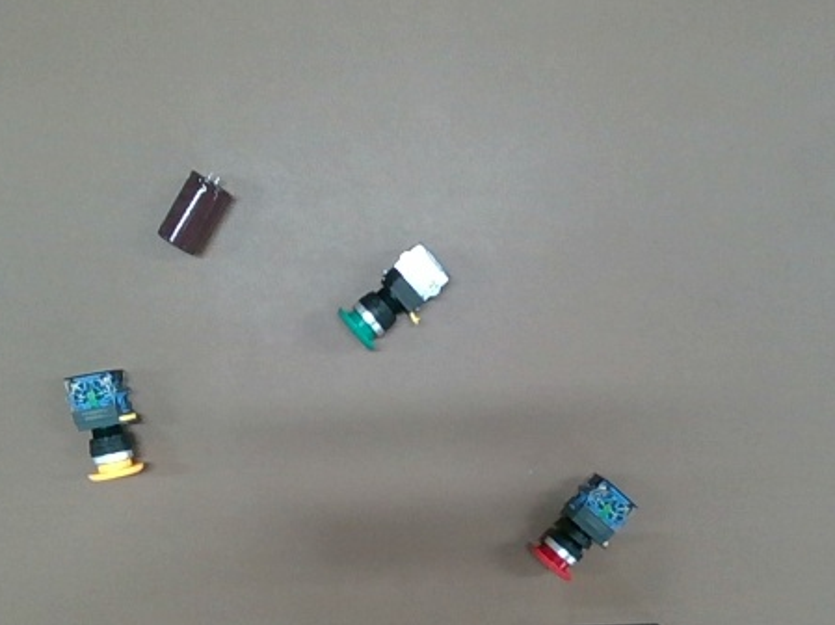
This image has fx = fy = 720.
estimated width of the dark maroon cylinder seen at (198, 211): 32 millimeters.
